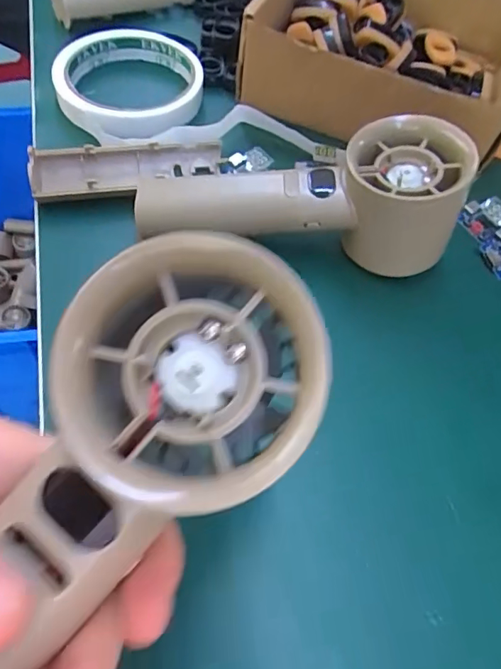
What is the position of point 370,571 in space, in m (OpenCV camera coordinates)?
(0.050, 0.097, 0.204)

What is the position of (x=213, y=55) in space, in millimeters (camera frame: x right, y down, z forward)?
(-25, -191, 341)

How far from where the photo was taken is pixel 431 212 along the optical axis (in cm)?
21.6

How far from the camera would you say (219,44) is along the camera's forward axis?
1.120 ft

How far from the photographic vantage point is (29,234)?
1004 mm

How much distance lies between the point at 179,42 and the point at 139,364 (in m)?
0.30

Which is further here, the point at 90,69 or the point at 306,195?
the point at 90,69

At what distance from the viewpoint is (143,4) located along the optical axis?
1.196 feet

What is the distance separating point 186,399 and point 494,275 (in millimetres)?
222

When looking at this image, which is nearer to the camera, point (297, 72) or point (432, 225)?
point (432, 225)

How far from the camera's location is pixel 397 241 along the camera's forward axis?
9.10 inches

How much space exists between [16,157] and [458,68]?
797 millimetres

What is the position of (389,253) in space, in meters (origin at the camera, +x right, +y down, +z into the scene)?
(0.067, -0.039, 0.239)

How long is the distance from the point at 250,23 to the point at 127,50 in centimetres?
9.8

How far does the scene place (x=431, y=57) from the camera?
348 millimetres

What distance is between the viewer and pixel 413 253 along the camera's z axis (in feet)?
0.79

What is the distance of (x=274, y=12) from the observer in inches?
12.11

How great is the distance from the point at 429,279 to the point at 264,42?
0.16 meters

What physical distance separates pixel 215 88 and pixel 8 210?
2.590 feet

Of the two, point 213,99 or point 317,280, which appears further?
point 213,99

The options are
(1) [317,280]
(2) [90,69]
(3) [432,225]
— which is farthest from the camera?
(2) [90,69]

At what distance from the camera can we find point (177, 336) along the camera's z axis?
117 mm

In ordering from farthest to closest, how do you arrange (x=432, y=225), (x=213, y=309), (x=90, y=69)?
(x=90, y=69)
(x=432, y=225)
(x=213, y=309)
